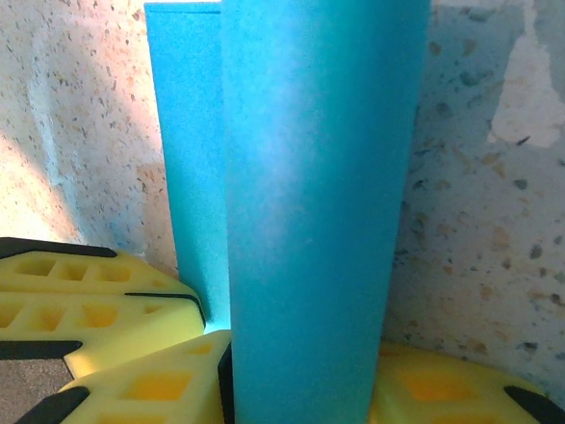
Q: Along the viewing direction, how far away is pixel x=149, y=225, in metres? A rough figure will do.
A: 0.13 m.
Q: How far is pixel x=356, y=101 from me, looking through this camera, in metres? A rough figure will do.
A: 0.04 m.
Q: Please give distance of pixel x=149, y=225 from pixel x=89, y=58. In metres, please. A rough figure will do.
A: That's roughly 0.06 m.
Q: Is pixel x=89, y=58 nearer to the camera than pixel x=296, y=50, or the other way round?
A: Pixel x=296, y=50 sits closer.
